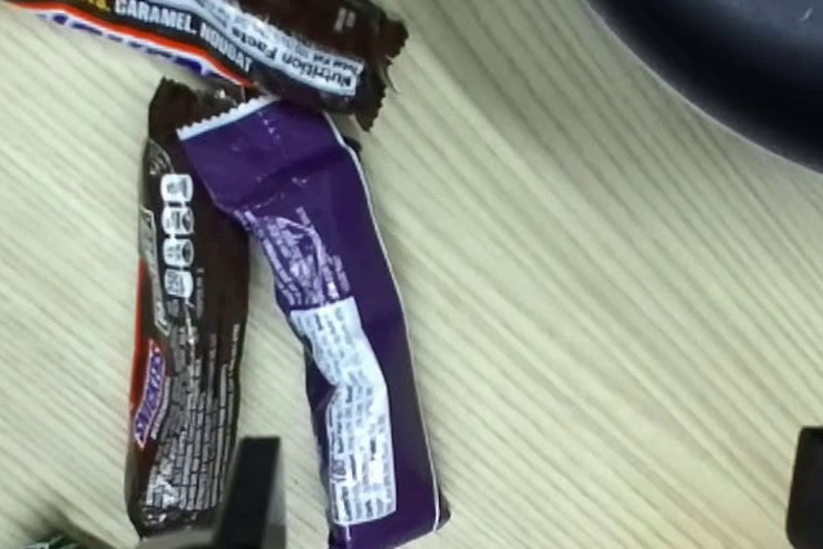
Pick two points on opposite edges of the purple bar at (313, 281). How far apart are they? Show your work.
Actual size: about 13.6 cm
Edge pixels: (254, 102), (401, 544)
Size in the image = sqrt((401 - 254)^2 + (544 - 102)^2) = 466 px
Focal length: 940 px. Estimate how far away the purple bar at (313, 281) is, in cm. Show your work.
Distance = focal length * actual size / size in the image = 940 * 13.6 / 466 = 27.4 cm
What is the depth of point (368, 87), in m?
0.243
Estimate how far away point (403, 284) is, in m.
0.287
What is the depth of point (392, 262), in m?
0.285
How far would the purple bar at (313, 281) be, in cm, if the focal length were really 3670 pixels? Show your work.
Distance = focal length * actual size / size in the image = 3670 * 13.6 / 466 = 107.1 cm
